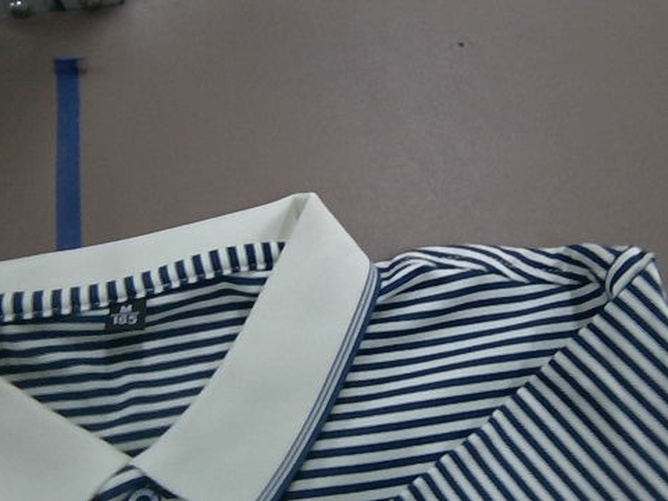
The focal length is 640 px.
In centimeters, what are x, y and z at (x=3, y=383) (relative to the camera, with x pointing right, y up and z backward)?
(-12.5, -5.1, -24.5)

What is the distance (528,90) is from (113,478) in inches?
9.77

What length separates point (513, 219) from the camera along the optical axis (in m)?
0.281

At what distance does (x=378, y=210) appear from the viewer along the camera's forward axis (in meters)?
0.282

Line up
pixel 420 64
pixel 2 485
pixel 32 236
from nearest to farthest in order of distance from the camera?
pixel 2 485 → pixel 32 236 → pixel 420 64

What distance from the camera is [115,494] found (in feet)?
0.762

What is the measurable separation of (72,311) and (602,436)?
208 mm

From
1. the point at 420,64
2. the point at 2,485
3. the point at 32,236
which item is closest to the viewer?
the point at 2,485

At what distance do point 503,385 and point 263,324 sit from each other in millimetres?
98

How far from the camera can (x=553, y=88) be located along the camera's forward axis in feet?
1.017

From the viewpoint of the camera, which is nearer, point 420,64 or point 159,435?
point 159,435

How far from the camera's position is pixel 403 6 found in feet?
1.079

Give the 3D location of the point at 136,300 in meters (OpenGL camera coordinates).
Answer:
(-0.080, -0.020, -0.261)

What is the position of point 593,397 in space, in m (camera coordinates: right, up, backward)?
(0.096, -0.055, -0.235)

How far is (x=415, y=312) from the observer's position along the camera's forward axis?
0.261m

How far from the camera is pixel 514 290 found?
265 millimetres

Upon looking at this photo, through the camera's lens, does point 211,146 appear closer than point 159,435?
No

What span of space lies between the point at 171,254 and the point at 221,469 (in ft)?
0.296

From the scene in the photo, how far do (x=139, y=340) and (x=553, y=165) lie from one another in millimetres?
196

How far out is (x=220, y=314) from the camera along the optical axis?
0.263 metres

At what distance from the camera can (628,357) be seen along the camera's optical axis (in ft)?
0.778

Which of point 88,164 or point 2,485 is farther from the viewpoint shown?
point 88,164

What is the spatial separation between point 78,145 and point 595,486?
0.256m
